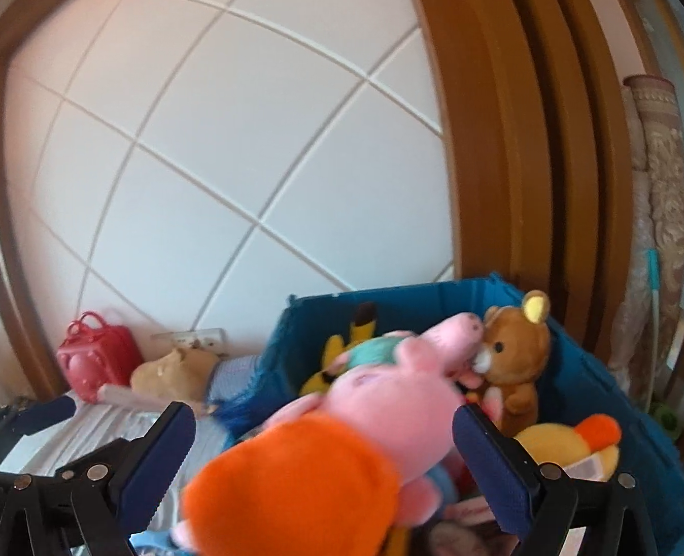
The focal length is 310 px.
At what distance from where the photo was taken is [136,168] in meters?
0.65

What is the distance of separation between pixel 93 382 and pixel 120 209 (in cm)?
51.5

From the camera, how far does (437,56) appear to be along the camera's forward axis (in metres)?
0.47

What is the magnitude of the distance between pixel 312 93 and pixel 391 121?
0.18 m

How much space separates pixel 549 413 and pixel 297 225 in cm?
60.8

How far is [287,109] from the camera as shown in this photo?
2.027 ft

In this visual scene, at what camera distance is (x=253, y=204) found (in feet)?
2.25

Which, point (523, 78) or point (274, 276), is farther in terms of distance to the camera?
point (274, 276)

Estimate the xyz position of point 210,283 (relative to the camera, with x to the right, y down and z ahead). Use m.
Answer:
(-0.333, 0.008, 0.746)

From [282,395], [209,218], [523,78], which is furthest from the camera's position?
[209,218]

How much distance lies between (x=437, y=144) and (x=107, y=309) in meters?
1.03

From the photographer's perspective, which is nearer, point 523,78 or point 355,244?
point 523,78

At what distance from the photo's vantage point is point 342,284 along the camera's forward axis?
73.6 cm

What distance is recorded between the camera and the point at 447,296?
573 millimetres

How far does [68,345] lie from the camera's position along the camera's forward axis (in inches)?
26.41

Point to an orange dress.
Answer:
(311, 479)

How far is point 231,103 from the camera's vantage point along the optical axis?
24.06 inches

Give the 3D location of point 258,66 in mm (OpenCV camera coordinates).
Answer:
(-180, -494, 582)

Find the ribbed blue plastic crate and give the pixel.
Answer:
[585, 393]
